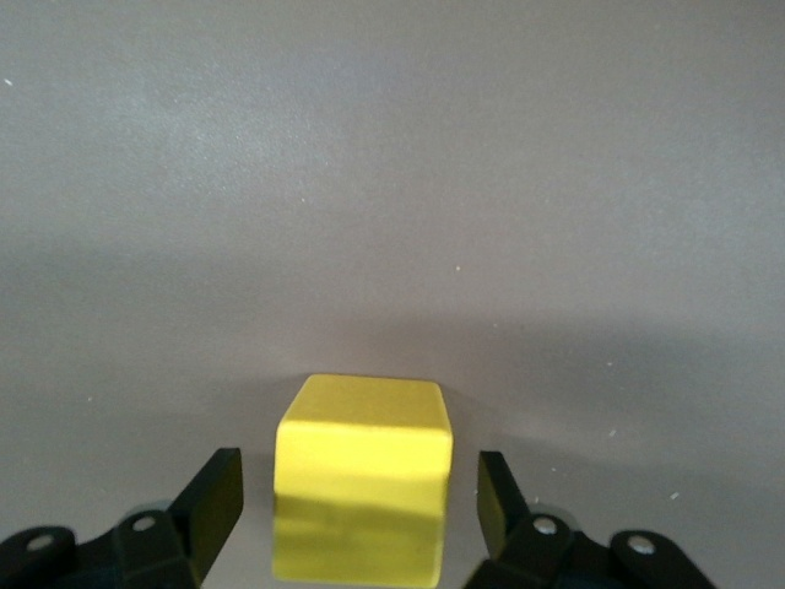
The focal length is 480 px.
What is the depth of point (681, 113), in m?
0.166
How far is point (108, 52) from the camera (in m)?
0.170
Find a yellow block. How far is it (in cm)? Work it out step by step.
Position in the image: (361, 491)
Opposite edges: (274, 475), (448, 486)
Size in pixels = sqrt((448 - 274)**2 + (486 - 475)**2) = 174 px
Actual size ~ 5.1 cm
Distance = focal length * actual size / size in pixels = 480 * 5.1 / 174 = 14.1 cm
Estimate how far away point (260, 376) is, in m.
0.183
